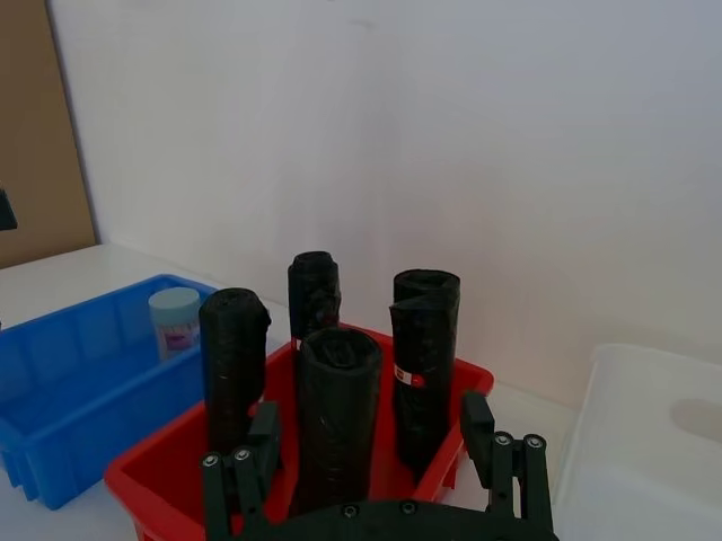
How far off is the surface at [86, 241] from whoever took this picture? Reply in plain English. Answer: Somewhere near 81.6 centimetres.
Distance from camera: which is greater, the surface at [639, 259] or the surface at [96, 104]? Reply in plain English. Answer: The surface at [96, 104] is the more distant one.
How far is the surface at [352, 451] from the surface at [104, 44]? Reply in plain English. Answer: My estimate is 71.3 centimetres.
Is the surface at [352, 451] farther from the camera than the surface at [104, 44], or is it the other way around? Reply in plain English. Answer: The surface at [104, 44] sits farther back.
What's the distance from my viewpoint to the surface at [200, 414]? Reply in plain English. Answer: About 31.5 centimetres from the camera.
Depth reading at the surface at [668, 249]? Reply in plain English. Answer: Approximately 35.6 centimetres.
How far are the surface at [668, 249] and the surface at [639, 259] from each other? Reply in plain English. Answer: Around 2.2 centimetres.
